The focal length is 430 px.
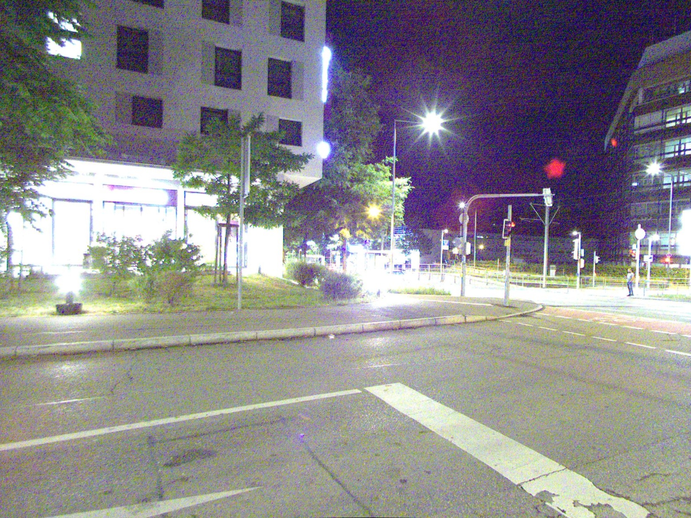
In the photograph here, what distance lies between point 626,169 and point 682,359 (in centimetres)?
6429

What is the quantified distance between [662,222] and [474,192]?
46140mm

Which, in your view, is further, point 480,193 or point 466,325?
point 480,193

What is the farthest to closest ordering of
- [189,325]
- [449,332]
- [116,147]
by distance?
1. [116,147]
2. [449,332]
3. [189,325]

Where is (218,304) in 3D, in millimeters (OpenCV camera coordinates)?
(-2831, 987, 9743)

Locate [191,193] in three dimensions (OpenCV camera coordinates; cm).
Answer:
(-716, -296, 2039)

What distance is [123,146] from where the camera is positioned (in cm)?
1911

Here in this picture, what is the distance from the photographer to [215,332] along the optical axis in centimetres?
720

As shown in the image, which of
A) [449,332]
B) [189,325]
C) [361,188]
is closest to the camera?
[189,325]

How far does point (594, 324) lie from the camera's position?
10013mm

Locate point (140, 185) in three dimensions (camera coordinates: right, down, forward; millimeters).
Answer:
(-9010, -3128, 19366)

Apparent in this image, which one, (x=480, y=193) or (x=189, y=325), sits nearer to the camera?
(x=189, y=325)

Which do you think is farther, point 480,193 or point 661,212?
point 661,212

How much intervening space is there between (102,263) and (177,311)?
3228mm

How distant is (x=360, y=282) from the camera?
43.0 ft

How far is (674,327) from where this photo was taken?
9.74 metres

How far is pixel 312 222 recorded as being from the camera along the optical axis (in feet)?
123

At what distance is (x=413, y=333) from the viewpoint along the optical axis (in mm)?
8161

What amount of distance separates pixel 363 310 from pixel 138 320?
4.72m

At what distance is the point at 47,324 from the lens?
714cm

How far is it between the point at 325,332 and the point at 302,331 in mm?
474

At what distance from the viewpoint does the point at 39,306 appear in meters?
8.61

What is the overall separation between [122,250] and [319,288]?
520 centimetres
